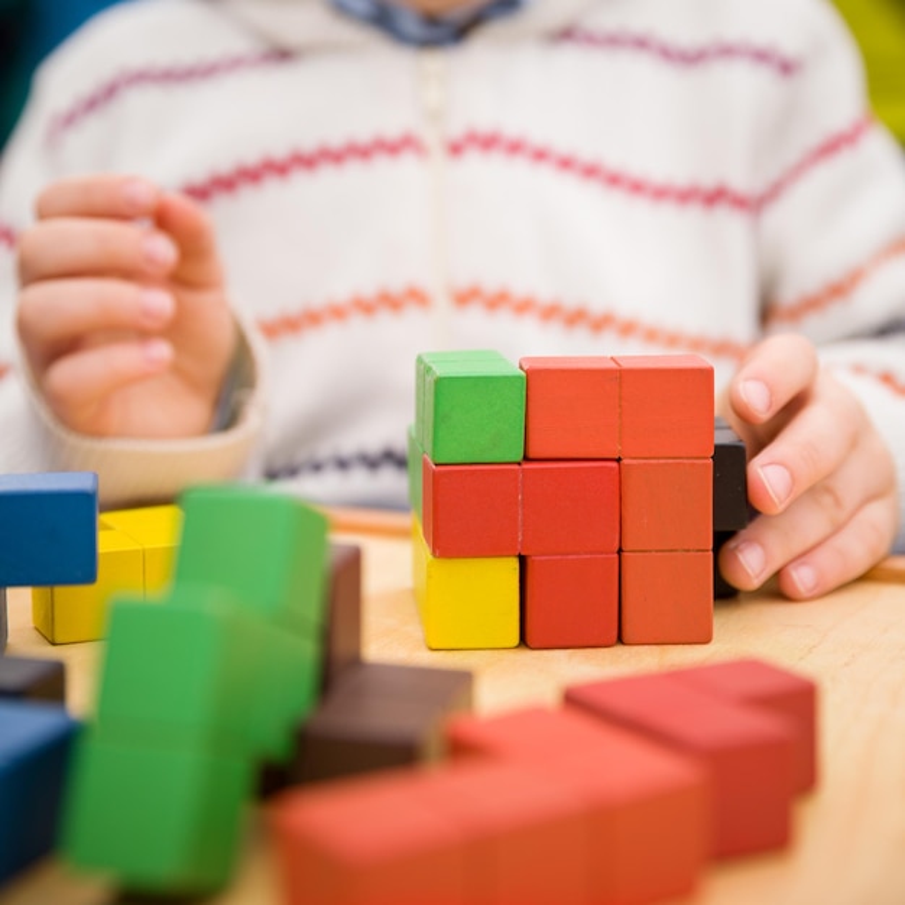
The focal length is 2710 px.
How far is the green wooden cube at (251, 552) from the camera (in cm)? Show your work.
Endpoints: (175, 564), (328, 564)
Physical span ≈ 3.4 cm
Span in the image = 328 - 175 = 153 px
Distance from the camera = focal length * physical span / span in the image = 2710 * 3.4 / 153 = 60.2 cm
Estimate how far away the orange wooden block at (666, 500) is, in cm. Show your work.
Endpoints: (620, 504), (712, 504)
Physical span ≈ 2.4 cm
Span in the image = 712 - 620 = 92 px
Distance from the camera = focal length * physical span / span in the image = 2710 * 2.4 / 92 = 70.7 cm
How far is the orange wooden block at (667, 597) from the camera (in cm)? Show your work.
Endpoints: (620, 597), (713, 597)
Physical span ≈ 2.4 cm
Span in the image = 713 - 620 = 93 px
Distance from the camera = focal length * physical span / span in the image = 2710 * 2.4 / 93 = 69.9 cm
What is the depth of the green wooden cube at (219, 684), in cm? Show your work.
Endpoints: (99, 673), (317, 673)
Physical span ≈ 4.6 cm
Span in the image = 317 - 99 = 218 px
Distance from the camera = focal length * physical span / span in the image = 2710 * 4.6 / 218 = 57.2 cm
